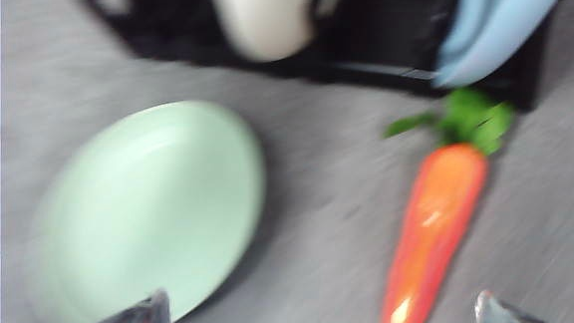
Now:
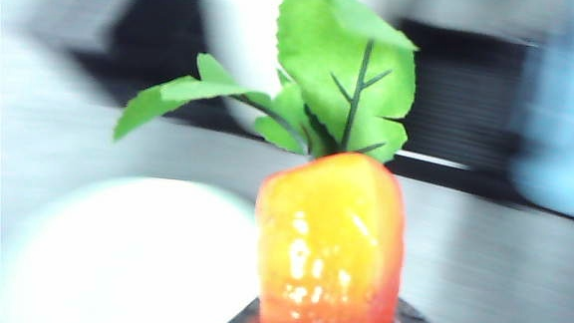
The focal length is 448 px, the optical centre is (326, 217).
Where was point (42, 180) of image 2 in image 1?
[87, 122]
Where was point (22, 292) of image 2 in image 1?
[81, 201]
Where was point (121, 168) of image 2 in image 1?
[144, 108]
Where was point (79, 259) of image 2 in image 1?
[120, 174]
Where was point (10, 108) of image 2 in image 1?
[56, 72]
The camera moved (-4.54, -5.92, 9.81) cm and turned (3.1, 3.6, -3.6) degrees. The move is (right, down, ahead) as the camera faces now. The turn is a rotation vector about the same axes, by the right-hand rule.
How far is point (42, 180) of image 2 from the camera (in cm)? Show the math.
Same point in image 1: (87, 122)
Lens distortion: small
Corrected for the turn = (87, 122) rotated by (-3.1, -3.6, 3.6) degrees = (58, 128)
Shift in y = 128 - 180 = -52 px
Pixels from centre = 128 - 217 = -89 px
Depth = (focal length * move down - pixels from centre * move ahead) / shift = (448 * (-5.92) - (-89) * 9.81) / (-52) = (-2652.16 - (-873.09)) / (-52) = -1779.07 / (-52) = 34.2 cm
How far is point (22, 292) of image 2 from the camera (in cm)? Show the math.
Same point in image 1: (81, 201)
Lens distortion: small
Corrected for the turn = (81, 201) rotated by (-3.1, -3.6, 3.6) degrees = (44, 208)
Shift in y = 208 - 292 = -84 px
Pixels from centre = 208 - 217 = -9 px
Depth = (focal length * move down - pixels from centre * move ahead) / shift = (448 * (-5.92) - (-9) * 9.81) / (-84) = (-2652.16 - (-88.29)) / (-84) = -2563.87 / (-84) = 30.5 cm
